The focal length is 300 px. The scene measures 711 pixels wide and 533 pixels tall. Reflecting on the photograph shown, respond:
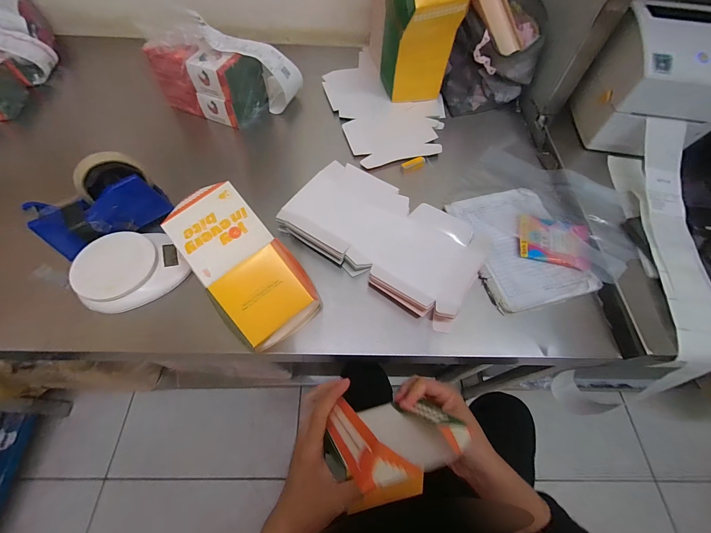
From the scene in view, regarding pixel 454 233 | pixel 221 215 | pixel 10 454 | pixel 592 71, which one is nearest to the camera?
pixel 221 215

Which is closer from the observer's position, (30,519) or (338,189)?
(338,189)

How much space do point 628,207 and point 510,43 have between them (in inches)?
14.21

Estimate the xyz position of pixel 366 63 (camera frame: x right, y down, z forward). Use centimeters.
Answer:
(2.6, -50.0, 74.2)

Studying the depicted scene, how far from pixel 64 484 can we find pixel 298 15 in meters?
1.531

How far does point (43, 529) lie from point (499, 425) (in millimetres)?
1330

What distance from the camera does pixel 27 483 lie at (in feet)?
3.059

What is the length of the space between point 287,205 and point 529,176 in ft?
1.517

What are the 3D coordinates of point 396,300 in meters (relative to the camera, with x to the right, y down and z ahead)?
(0.059, 0.048, 0.427)

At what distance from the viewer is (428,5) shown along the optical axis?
0.484 m

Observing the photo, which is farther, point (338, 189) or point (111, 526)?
point (111, 526)

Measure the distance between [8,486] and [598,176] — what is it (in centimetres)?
171.3

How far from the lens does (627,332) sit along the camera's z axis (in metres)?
0.427

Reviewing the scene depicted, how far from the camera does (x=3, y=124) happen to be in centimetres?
60.9

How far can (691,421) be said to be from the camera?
40.80 inches

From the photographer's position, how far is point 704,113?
50.2 centimetres

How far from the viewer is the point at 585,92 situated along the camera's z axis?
0.568 meters

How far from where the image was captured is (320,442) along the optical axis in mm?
293

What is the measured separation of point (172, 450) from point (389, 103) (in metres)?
1.299

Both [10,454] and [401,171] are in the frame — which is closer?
[401,171]

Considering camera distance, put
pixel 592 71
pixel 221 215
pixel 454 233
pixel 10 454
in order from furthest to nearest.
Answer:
pixel 10 454 > pixel 592 71 > pixel 454 233 > pixel 221 215

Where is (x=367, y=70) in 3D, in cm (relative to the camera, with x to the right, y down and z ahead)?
(2.9, -47.6, 73.0)

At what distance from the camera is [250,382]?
37.37 inches
